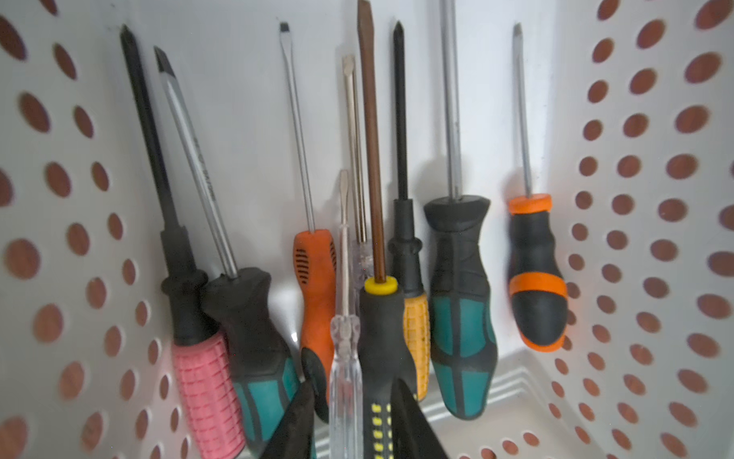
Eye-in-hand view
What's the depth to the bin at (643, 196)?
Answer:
4.4 inches
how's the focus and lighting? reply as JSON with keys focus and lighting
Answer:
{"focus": "slightly soft", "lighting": "dim, with darker corners"}
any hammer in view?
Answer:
No, no hammer
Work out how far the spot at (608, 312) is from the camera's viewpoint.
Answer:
5.1 inches
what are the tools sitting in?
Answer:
A white basket with perforated sides
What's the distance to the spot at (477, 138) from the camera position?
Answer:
5.3 inches
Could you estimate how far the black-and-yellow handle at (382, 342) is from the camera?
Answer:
4.2 inches
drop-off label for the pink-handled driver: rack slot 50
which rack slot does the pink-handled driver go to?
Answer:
Slot 50
